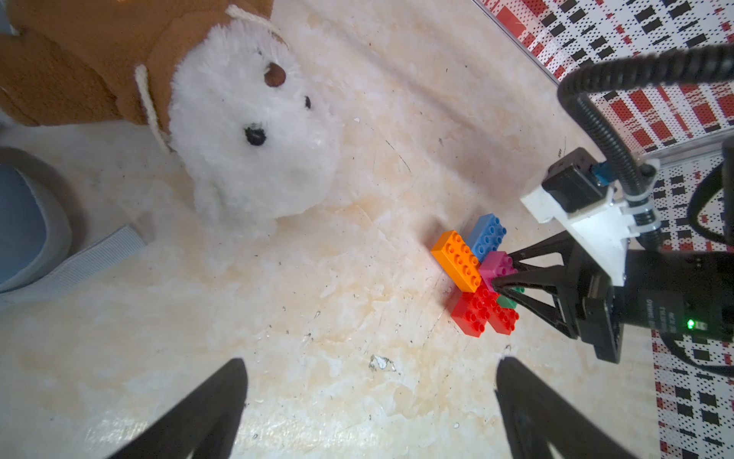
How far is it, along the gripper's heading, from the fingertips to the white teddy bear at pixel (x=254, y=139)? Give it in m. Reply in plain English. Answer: Along the gripper's pointing direction, the white teddy bear at pixel (x=254, y=139) lies ahead of the fingertips by 0.100 m.
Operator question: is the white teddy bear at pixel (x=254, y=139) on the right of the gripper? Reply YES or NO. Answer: NO
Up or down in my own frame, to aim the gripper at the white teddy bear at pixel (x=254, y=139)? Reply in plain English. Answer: To aim directly at the white teddy bear at pixel (x=254, y=139), the end effector must shift, in its own frame, up.
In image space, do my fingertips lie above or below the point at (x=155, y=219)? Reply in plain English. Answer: The fingertips appear below the point at (x=155, y=219) in the shot.
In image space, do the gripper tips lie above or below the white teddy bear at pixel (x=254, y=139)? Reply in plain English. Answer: The gripper tips appear below the white teddy bear at pixel (x=254, y=139) in the photo.
